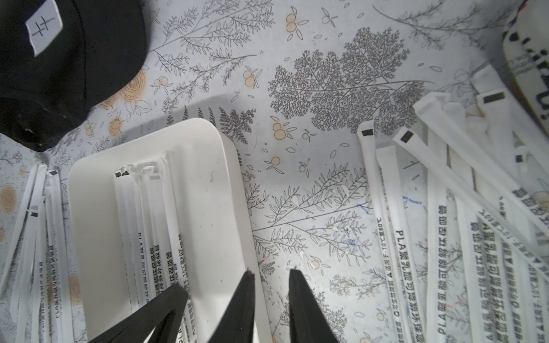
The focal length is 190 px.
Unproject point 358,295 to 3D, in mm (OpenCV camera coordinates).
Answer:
(76, 101, 168)

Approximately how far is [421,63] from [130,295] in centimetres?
36.7

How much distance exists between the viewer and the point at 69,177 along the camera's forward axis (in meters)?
0.200

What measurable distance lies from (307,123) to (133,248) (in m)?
0.234

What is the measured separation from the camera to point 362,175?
6.62 inches

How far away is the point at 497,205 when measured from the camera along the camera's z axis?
14.1 centimetres

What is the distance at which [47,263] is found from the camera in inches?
10.63

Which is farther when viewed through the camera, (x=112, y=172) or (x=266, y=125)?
(x=112, y=172)

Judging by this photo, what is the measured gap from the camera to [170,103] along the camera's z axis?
0.715ft

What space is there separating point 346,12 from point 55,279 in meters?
0.466

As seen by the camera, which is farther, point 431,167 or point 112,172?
point 112,172

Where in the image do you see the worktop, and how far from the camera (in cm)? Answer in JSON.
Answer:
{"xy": [296, 103], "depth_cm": 18.2}

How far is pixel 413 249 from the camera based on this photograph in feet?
0.520

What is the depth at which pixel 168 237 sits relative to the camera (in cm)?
21.0

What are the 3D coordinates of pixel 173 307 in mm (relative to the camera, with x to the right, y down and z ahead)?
(-79, 103, 157)

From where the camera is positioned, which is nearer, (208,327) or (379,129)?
(379,129)

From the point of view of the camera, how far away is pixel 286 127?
184 millimetres

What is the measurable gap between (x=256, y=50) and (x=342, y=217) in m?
0.172
